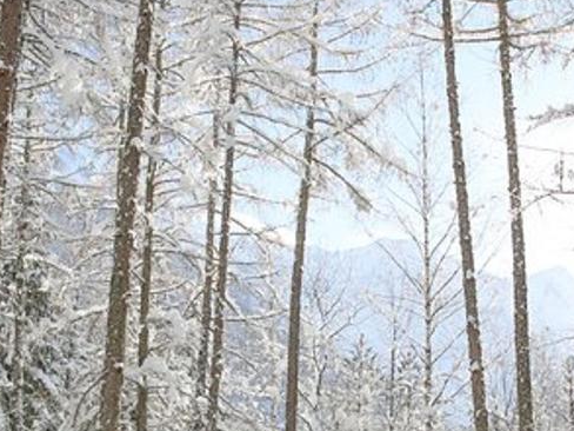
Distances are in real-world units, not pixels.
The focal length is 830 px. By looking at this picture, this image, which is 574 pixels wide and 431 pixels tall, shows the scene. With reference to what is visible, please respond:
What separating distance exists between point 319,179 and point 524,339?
4743 mm

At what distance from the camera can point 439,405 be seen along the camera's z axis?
23221 millimetres

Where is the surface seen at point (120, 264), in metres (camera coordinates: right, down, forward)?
(-2.02, 0.62, 10.34)

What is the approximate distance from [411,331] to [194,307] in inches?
421

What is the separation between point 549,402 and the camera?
141 feet

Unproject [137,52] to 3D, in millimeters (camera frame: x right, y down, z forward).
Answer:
(-1848, -1994, 10865)

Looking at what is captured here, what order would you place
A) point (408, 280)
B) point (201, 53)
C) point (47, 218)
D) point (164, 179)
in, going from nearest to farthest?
point (201, 53) < point (164, 179) < point (47, 218) < point (408, 280)

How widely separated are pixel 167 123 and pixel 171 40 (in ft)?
10.1

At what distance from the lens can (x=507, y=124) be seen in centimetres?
1491

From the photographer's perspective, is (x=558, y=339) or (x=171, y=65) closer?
(x=558, y=339)

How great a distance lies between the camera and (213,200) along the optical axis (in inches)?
729

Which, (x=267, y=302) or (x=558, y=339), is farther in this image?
(x=267, y=302)

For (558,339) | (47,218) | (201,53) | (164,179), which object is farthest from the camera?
(47,218)

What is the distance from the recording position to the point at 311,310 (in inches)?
1247

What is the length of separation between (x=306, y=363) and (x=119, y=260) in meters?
21.6

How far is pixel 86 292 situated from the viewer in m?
21.4

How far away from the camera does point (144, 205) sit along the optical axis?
612 inches

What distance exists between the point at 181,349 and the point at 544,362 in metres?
29.0

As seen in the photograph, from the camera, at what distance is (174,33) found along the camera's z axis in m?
15.9

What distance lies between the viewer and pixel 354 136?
1464cm

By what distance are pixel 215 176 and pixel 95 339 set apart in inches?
434

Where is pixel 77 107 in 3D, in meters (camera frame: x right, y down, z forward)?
(-2.49, -1.25, 10.36)

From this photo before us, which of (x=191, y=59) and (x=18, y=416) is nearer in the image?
(x=191, y=59)
